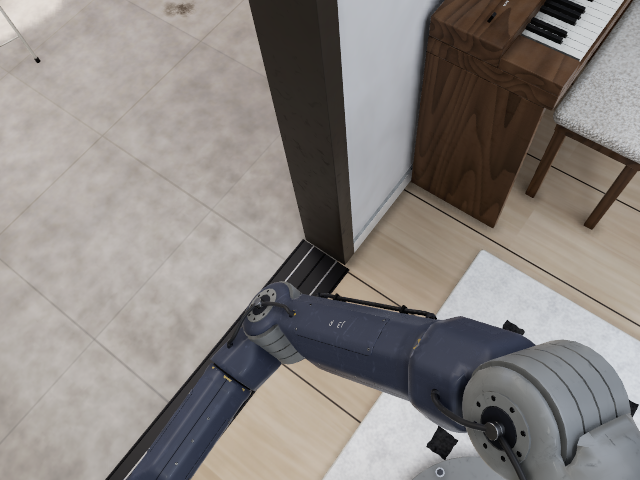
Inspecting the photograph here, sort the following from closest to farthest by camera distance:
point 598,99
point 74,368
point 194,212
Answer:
1. point 598,99
2. point 74,368
3. point 194,212

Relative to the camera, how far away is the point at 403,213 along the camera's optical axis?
6.737 feet

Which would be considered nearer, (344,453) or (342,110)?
(342,110)

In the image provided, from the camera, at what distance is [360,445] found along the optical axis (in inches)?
67.78

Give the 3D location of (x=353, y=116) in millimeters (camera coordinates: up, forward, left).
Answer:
(297, 1385, -81)

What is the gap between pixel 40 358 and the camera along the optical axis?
1.930 metres

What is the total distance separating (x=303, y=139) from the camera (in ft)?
4.630

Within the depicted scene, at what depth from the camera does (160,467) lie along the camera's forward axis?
2.684 ft

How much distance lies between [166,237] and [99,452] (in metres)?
0.745

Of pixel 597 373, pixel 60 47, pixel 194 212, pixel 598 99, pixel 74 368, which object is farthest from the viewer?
pixel 60 47

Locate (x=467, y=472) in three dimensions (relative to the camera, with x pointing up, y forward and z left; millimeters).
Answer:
(-659, 1631, -418)

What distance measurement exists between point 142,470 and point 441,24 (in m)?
1.171

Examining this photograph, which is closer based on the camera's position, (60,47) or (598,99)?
(598,99)

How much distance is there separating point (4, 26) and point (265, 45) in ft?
6.737

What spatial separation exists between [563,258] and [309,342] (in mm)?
1444

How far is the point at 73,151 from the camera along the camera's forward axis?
7.520 ft

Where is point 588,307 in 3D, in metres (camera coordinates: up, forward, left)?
(-0.217, 1.853, -0.864)

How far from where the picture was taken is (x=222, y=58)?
8.006ft

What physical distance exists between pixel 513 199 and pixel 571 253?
26.9 centimetres

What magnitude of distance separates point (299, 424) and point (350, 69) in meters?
1.083

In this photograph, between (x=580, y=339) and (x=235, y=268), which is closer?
(x=580, y=339)

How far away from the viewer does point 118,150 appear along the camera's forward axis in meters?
2.276

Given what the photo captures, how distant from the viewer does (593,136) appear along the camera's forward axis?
5.246 feet
